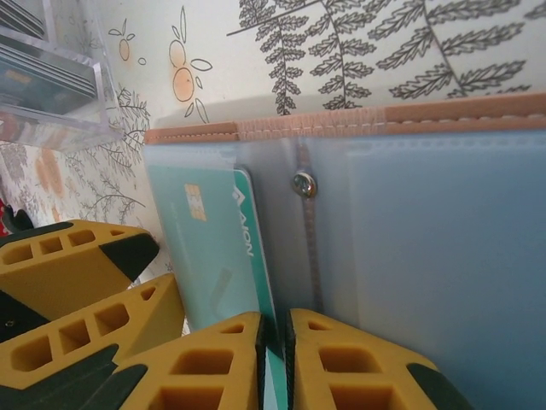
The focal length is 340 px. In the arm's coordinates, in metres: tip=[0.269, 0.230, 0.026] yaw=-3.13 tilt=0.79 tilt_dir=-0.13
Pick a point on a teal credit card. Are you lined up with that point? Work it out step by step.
Teal credit card: at (214, 248)
Going straight down, the gripper lands at: (276, 327)
Gap right in the picture ≈ -0.023 m
Gap up in the picture ≈ 0.017 m
Picture right, in the arm's axes = (cos(yaw), sin(yaw)) = (cos(-3.13), sin(-3.13)) = (-1.000, -0.012)
Picture up, in the arm's axes = (-sin(yaw), cos(yaw)) = (0.012, -1.000)
Move = gap right · picture right + gap up · picture up = -0.023 · (-1.000, -0.012) + 0.017 · (0.012, -1.000) = (0.023, -0.017) m
Target = tip + move = (0.269, 0.230) + (0.023, -0.017) = (0.292, 0.213) m
Length of the move = √(0.023² + (-0.017)²) = 0.029 m
Lined up (within 0.02 m)? 0.029 ≥ 0.02, so no
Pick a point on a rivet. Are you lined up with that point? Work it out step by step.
Rivet: at (303, 183)
Going straight down, the gripper lands at: (276, 327)
Gap right in the picture ≈ 0.005 m
Gap up in the picture ≈ 0.042 m
Picture right, in the arm's axes = (cos(yaw), sin(yaw)) = (cos(-3.13), sin(-3.13)) = (-1.000, -0.012)
Picture up, in the arm's axes = (-sin(yaw), cos(yaw)) = (0.012, -1.000)
Move = gap right · picture right + gap up · picture up = 0.005 · (-1.000, -0.012) + 0.042 · (0.012, -1.000) = (-0.004, -0.042) m
Target = tip + move = (0.269, 0.230) + (-0.004, -0.042) = (0.265, 0.188) m
Length of the move = √((-0.004)² + (-0.042)²) = 0.042 m
Lined up (within 0.02 m)? 0.042 ≥ 0.02, so no
